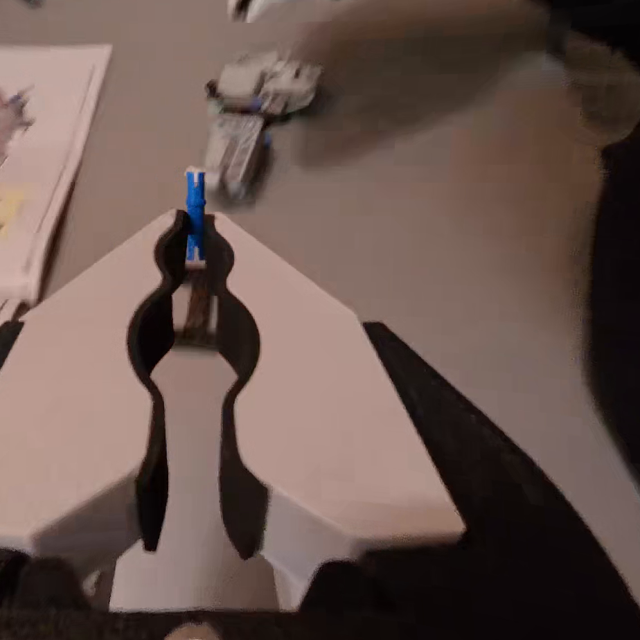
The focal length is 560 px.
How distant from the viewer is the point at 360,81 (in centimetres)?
33.0

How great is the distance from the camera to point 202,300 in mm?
239

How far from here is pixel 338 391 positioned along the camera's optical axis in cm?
8.7

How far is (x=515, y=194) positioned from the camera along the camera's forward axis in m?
0.30

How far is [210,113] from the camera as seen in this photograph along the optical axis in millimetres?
304

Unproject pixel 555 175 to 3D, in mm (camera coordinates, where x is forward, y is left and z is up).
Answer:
(307, -111, 74)

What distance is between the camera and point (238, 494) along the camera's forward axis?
77mm

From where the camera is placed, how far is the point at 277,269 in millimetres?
111

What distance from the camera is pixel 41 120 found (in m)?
0.29

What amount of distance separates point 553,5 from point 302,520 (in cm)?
34.0

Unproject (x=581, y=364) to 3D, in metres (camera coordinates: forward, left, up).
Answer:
(0.255, -0.098, -0.016)

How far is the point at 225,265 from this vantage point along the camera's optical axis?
0.377 ft

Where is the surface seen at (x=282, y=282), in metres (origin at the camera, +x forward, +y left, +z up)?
(0.108, 0.009, 0.008)
